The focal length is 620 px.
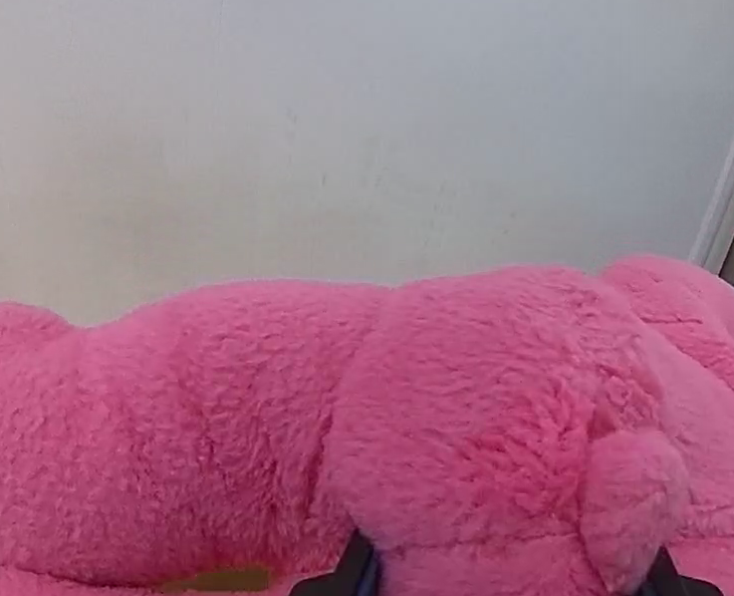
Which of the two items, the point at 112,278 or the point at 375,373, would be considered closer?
the point at 375,373

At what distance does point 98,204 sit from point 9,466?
418mm

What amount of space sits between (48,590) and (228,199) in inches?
17.43

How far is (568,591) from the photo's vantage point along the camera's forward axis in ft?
0.300

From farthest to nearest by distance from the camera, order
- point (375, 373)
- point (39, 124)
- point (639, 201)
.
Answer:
point (639, 201) > point (39, 124) > point (375, 373)

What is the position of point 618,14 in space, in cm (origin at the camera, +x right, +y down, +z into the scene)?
(23.3, -29.0, 53.1)

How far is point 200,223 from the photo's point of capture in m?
0.532

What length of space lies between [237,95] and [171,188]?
0.095 m

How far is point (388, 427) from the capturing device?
0.110 m

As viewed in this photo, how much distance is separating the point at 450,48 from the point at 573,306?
1.500 feet

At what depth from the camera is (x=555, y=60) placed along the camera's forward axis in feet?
1.783

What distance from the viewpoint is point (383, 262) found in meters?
0.606

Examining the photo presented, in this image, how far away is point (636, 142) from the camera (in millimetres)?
606

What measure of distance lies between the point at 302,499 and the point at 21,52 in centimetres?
46.0

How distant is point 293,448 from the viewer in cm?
12.4

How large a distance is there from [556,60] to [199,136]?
335 millimetres

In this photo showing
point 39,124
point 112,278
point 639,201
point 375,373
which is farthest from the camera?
point 639,201

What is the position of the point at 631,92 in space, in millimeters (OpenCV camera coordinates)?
(264, -221, 576)

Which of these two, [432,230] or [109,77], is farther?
[432,230]

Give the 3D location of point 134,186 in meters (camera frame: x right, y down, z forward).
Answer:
(-0.202, -0.096, 0.497)

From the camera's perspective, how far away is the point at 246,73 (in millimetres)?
481

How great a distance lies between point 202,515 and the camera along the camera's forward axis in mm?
125
